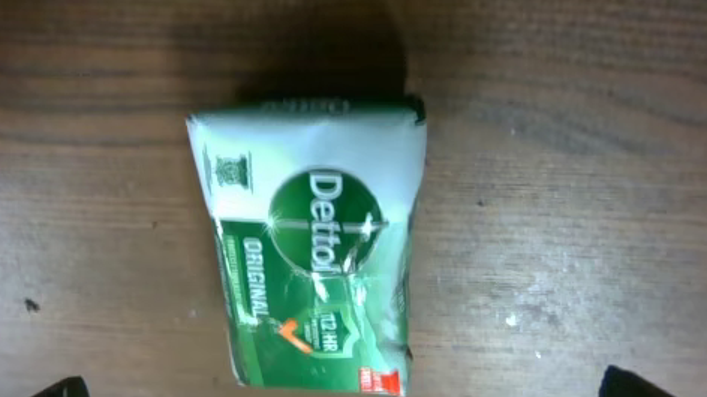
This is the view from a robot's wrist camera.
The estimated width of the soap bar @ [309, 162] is 5cm.
